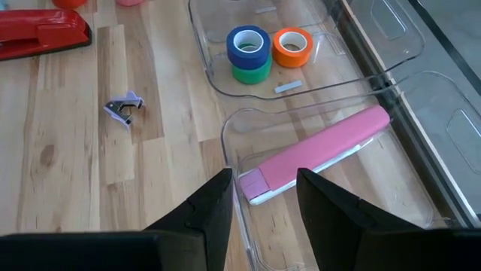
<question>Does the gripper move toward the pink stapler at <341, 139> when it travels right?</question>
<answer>yep</answer>
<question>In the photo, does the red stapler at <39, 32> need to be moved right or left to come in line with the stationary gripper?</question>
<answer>right</answer>
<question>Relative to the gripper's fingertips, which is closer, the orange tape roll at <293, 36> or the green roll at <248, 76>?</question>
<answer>the green roll</answer>
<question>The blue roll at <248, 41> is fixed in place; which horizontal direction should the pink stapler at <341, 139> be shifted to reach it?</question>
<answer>left</answer>
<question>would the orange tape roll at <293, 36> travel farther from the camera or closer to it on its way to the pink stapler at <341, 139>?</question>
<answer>closer</answer>
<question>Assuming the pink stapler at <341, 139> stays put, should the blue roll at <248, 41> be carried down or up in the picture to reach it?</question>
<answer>down</answer>
